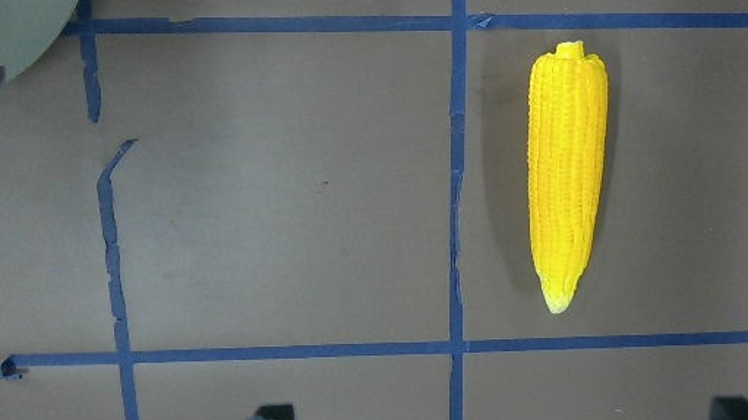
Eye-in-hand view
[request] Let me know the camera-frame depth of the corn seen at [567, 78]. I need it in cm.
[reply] 42.2
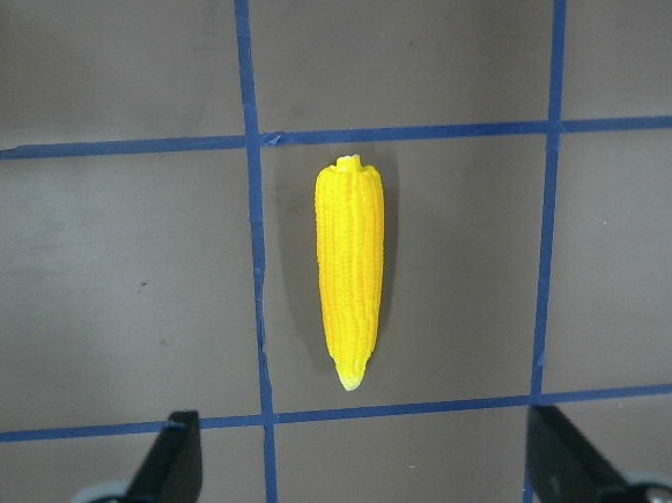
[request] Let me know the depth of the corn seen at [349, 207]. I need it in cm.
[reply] 37.9
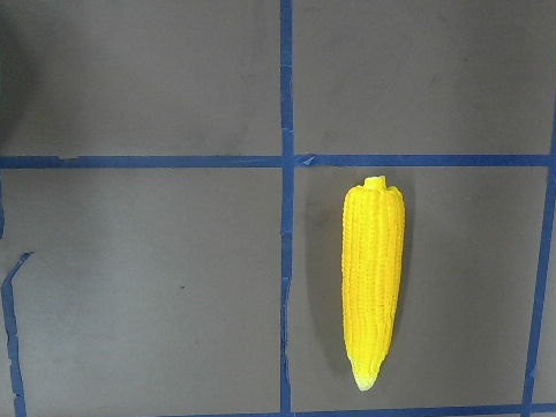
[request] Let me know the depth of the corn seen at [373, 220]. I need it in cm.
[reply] 42.6
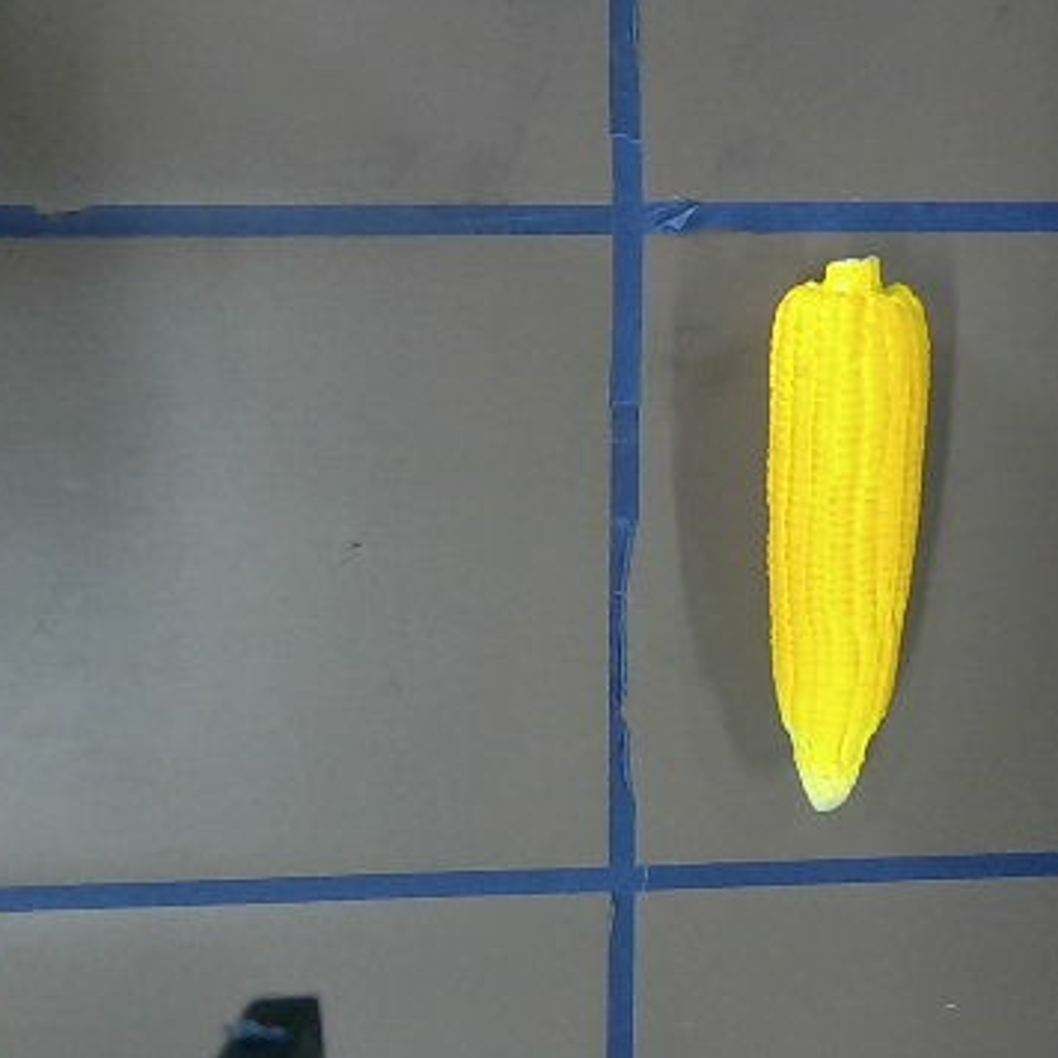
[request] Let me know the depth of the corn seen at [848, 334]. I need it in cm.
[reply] 42.4
